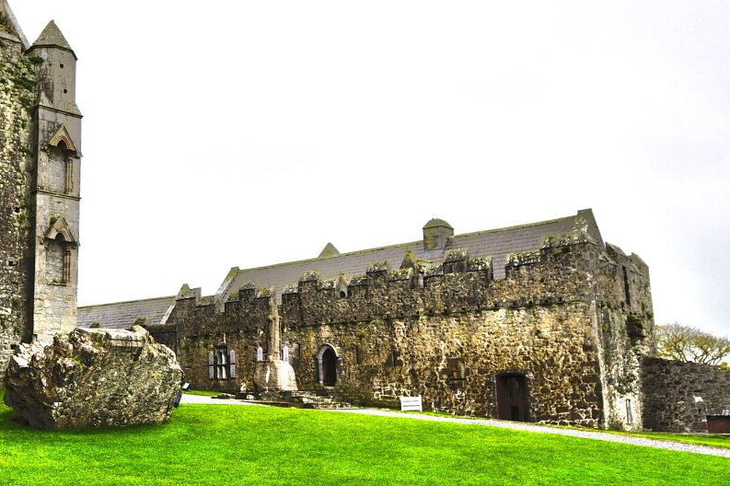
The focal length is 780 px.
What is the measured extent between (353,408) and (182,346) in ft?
36.6

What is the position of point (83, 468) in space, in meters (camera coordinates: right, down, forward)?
(-3.79, 3.06, 9.98)

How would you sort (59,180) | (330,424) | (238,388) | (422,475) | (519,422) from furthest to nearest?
(238,388) → (519,422) → (59,180) → (330,424) → (422,475)

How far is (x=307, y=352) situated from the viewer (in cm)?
2968

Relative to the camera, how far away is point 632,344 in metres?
28.1

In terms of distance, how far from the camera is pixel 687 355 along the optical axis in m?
55.7

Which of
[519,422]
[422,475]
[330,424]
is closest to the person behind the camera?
[422,475]

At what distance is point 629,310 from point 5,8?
22257 millimetres

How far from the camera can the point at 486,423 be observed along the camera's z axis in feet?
65.2

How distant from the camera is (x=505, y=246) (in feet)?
109

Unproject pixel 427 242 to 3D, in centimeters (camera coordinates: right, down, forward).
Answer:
(289, 0, 3956)

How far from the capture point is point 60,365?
514 inches

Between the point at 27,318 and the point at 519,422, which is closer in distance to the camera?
the point at 27,318

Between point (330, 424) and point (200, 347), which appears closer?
point (330, 424)

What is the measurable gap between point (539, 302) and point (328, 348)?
7959 millimetres

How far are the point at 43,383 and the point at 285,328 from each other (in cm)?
1770

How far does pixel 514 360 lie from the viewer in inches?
1012

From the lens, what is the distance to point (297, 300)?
30.4 m

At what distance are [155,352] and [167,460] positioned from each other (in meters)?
3.53

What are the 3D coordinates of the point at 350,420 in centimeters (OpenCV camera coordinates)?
(-39, 397, 1759)

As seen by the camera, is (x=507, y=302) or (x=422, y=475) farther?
(x=507, y=302)

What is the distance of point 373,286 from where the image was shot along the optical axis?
28550 millimetres

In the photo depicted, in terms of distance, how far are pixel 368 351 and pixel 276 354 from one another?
4.10 meters
